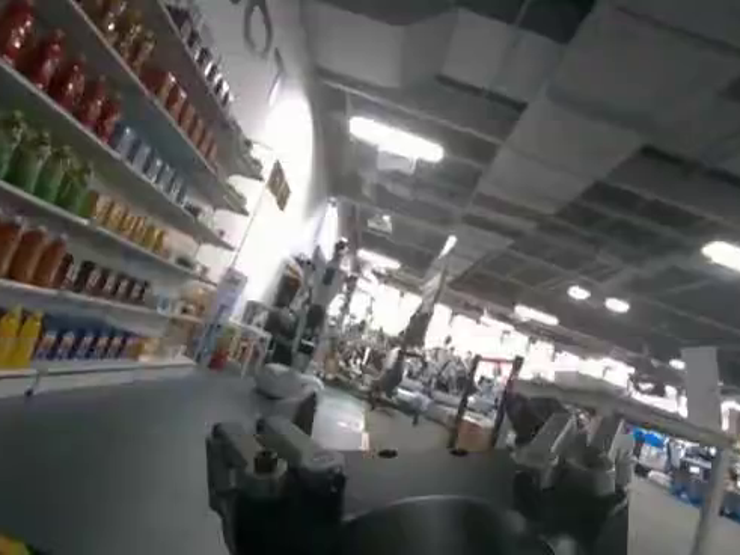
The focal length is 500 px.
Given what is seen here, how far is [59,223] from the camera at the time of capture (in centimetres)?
233.5

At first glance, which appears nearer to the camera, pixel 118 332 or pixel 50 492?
pixel 50 492

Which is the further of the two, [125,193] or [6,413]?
[125,193]

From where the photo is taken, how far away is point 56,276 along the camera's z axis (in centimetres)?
230.6

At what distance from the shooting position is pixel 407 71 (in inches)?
241.03

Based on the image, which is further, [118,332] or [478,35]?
[478,35]

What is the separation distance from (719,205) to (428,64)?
374.1 centimetres

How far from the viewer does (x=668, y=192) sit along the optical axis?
222.85 inches

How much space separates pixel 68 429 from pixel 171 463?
444mm

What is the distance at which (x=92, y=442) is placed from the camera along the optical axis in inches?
80.73

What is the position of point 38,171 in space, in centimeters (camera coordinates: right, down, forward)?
(-122.8, -39.2, 189.8)

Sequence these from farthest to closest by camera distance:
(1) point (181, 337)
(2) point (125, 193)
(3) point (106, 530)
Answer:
1. (1) point (181, 337)
2. (2) point (125, 193)
3. (3) point (106, 530)

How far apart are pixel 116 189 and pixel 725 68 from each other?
4006mm

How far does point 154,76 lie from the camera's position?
257.1 cm

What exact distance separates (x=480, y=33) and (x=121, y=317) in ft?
14.180

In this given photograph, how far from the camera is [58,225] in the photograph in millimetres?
2359

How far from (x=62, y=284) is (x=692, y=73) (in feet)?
13.815

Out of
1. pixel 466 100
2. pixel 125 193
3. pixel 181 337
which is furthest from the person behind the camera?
pixel 466 100

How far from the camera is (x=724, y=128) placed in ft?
14.271

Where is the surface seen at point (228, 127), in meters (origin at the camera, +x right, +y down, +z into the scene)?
(-1.005, -1.064, 3.613)

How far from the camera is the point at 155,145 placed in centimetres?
314.2

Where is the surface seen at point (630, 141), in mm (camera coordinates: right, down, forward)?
(2603, -1358, 4868)

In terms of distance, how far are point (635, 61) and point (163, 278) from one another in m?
4.000
